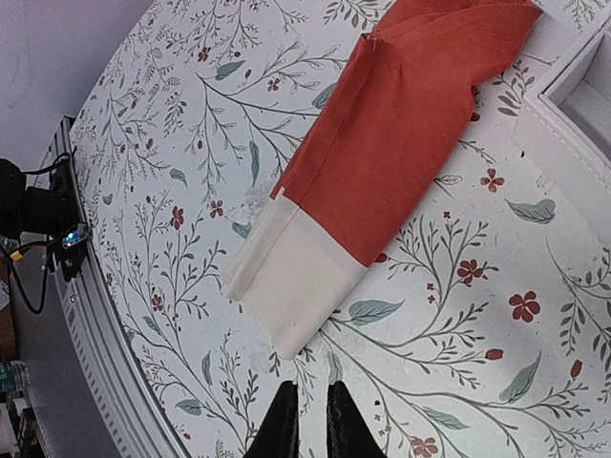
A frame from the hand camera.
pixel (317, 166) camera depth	18.6 cm
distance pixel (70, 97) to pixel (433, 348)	65.0 cm
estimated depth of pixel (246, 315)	21.3 cm
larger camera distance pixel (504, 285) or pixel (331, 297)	Pixel (331, 297)
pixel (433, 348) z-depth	15.6 cm
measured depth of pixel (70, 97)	44.9 cm
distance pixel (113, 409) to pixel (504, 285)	38.7 cm
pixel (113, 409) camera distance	28.0 cm
